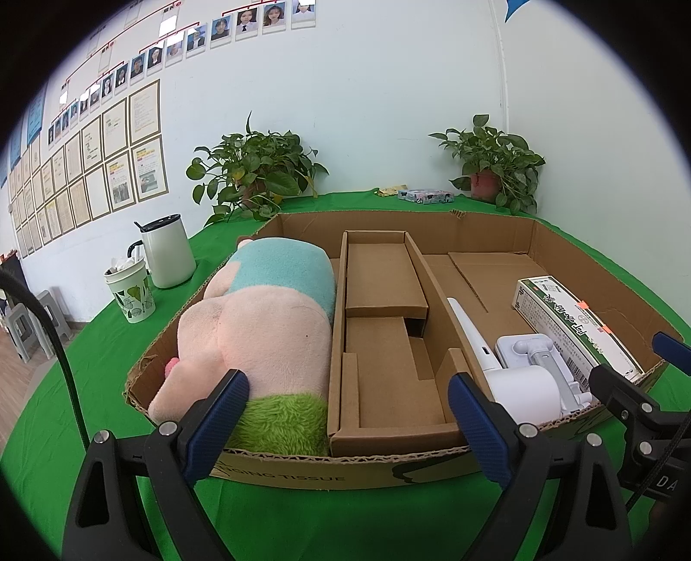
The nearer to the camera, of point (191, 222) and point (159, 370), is point (159, 370).
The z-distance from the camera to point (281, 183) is 80 cm.
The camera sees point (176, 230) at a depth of 35 cm.
